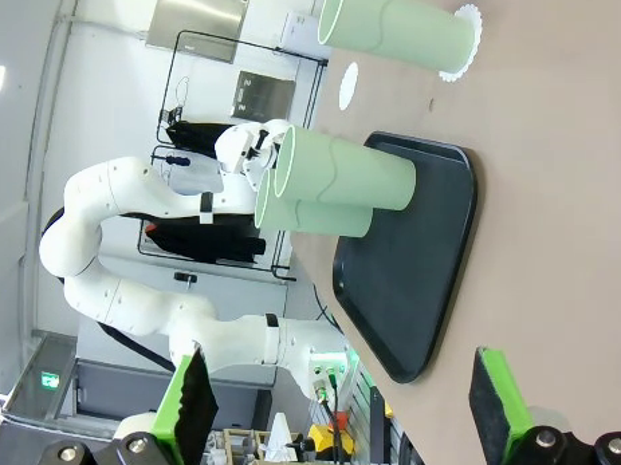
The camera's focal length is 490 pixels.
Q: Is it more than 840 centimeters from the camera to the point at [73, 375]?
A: no
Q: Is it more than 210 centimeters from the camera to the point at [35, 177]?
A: yes
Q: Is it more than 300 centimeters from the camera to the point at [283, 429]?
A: no
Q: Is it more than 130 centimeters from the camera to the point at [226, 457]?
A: yes
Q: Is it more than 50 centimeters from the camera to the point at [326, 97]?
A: yes
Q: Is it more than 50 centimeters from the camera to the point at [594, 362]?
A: no
